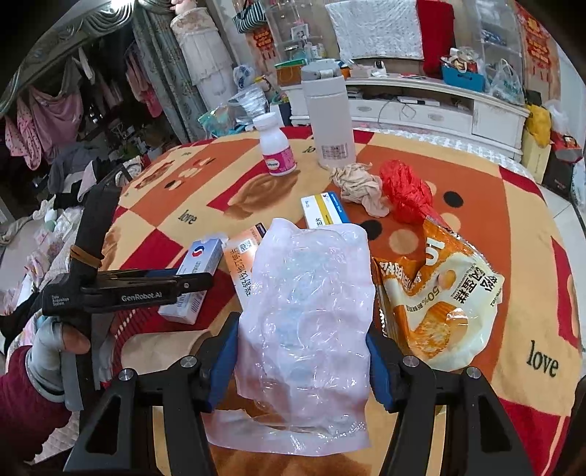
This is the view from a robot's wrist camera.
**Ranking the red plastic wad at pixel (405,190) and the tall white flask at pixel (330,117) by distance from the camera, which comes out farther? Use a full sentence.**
Measured from the camera, the farther of the red plastic wad at pixel (405,190) and the tall white flask at pixel (330,117) is the tall white flask.

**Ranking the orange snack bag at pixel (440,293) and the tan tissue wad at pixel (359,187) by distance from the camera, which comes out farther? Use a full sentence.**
Measured from the camera, the farther of the orange snack bag at pixel (440,293) and the tan tissue wad at pixel (359,187) is the tan tissue wad.

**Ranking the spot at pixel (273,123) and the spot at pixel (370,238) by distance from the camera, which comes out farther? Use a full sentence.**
Measured from the camera, the farther of the spot at pixel (273,123) and the spot at pixel (370,238) is the spot at pixel (273,123).

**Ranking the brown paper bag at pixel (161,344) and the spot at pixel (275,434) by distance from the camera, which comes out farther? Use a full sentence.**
Measured from the camera, the farther of the brown paper bag at pixel (161,344) and the spot at pixel (275,434) is the brown paper bag at pixel (161,344).

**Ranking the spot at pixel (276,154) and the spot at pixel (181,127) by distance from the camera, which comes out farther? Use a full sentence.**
Measured from the camera, the farther of the spot at pixel (276,154) and the spot at pixel (181,127) is the spot at pixel (181,127).

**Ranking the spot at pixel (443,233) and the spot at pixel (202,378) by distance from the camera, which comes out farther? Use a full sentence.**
Measured from the camera, the farther of the spot at pixel (443,233) and the spot at pixel (202,378) is the spot at pixel (443,233).

